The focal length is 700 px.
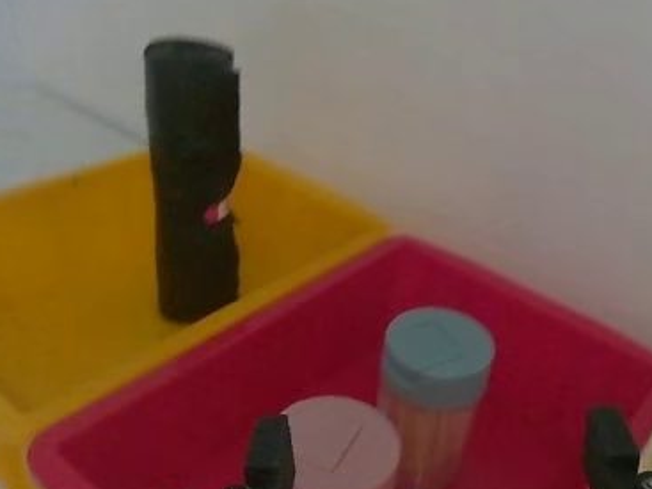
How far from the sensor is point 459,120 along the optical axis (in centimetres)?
44.0

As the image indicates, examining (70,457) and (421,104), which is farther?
(421,104)

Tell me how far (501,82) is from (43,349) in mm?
306

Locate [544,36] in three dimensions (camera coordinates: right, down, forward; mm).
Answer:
(123, -117, 388)

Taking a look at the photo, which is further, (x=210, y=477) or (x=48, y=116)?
(x=48, y=116)

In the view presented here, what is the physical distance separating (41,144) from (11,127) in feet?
0.16

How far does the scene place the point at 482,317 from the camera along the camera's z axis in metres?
0.39

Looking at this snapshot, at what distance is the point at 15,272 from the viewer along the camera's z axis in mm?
438

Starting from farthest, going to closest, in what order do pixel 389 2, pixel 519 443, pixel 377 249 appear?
pixel 389 2 → pixel 377 249 → pixel 519 443

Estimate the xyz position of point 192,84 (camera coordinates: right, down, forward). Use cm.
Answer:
(-6.4, -7.8, 35.5)

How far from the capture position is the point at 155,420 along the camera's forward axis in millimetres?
301

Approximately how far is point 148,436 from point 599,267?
10.70 inches

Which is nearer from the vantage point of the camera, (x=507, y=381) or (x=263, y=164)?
(x=507, y=381)

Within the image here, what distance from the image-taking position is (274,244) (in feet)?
1.57

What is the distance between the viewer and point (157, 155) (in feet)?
1.26

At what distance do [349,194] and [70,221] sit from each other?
0.19 m

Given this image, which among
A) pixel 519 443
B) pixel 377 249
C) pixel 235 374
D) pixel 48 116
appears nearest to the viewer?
pixel 235 374

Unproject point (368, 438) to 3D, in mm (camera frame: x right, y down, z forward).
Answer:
(16, 72, 259)

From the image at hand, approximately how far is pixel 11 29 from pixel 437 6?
50.3 cm

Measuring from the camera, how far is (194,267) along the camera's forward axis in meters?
0.41

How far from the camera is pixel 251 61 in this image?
53.8 cm

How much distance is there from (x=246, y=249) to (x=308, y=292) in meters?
0.15

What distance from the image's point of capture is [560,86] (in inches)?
15.39
